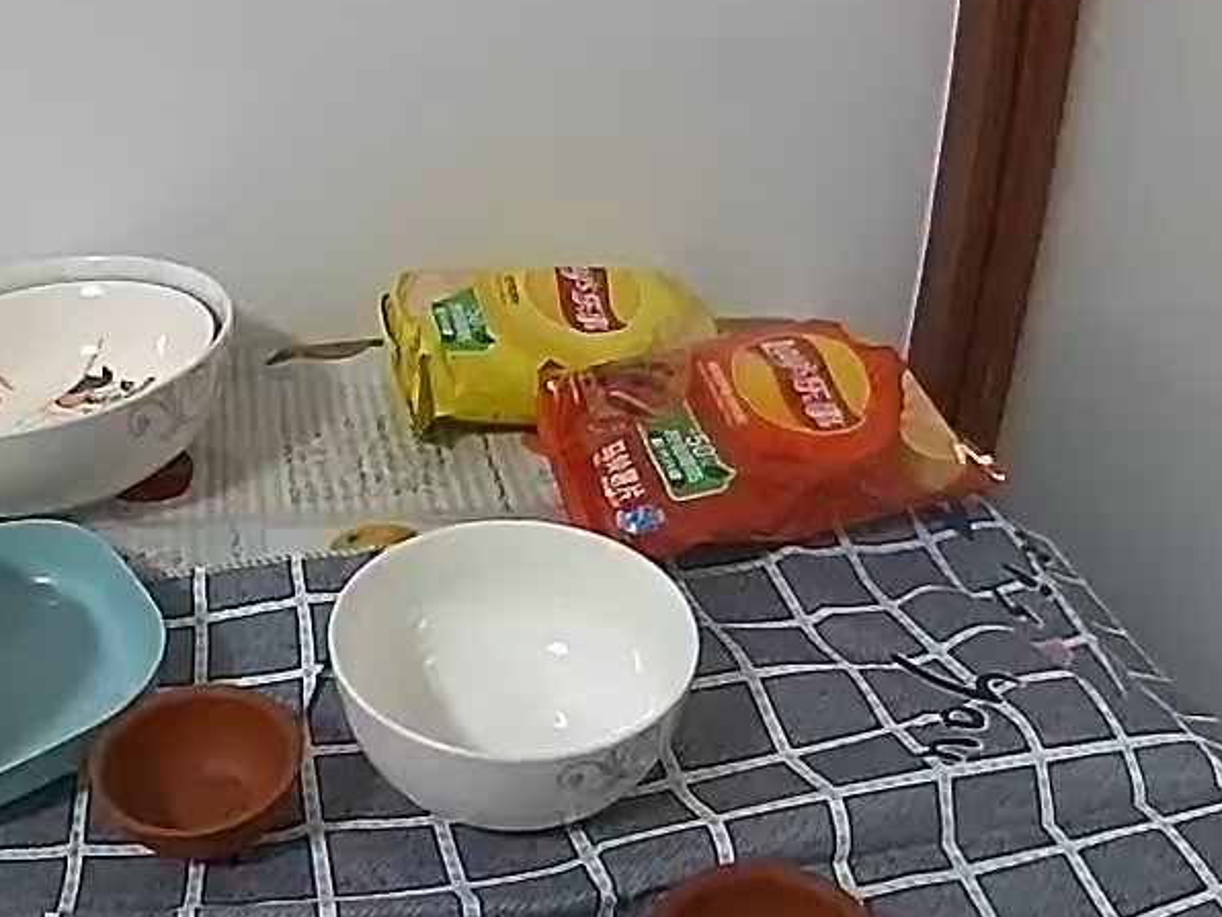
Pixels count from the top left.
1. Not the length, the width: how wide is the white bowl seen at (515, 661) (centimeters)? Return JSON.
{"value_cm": 12.0}
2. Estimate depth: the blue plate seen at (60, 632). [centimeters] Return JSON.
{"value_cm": 49.7}
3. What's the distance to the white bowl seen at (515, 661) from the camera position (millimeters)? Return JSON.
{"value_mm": 465}
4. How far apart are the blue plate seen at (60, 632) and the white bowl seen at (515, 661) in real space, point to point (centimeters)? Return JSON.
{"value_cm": 19.0}
